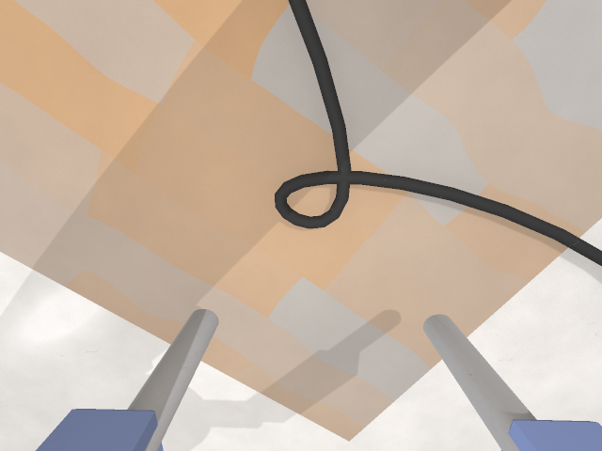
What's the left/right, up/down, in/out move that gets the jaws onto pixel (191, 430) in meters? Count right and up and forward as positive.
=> (-0.091, -0.117, +0.026)
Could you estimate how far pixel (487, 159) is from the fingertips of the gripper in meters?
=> 0.113
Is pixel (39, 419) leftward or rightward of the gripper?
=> left
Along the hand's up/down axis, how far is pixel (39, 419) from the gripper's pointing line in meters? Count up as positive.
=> -0.110
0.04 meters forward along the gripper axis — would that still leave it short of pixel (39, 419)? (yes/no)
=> No.
